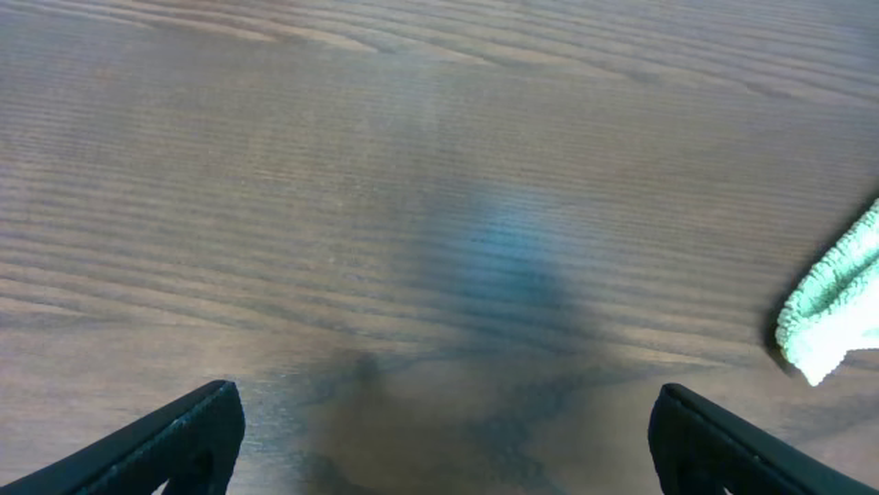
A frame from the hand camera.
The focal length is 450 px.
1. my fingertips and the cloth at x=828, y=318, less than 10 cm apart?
no
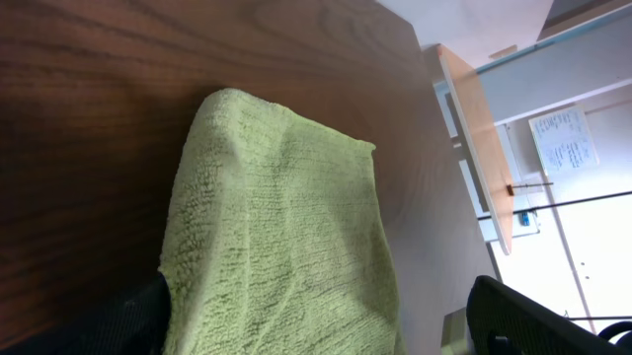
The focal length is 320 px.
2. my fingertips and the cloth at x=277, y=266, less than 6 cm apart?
no
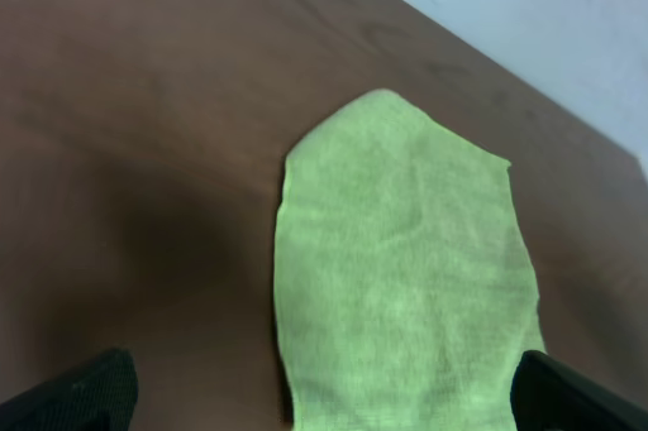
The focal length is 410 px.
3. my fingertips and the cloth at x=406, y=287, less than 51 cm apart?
yes
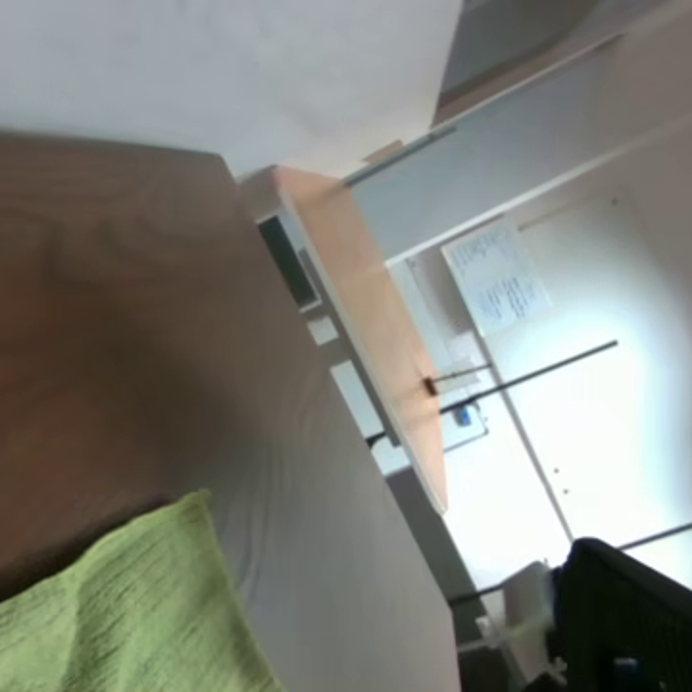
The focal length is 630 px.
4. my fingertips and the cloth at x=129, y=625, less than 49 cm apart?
yes
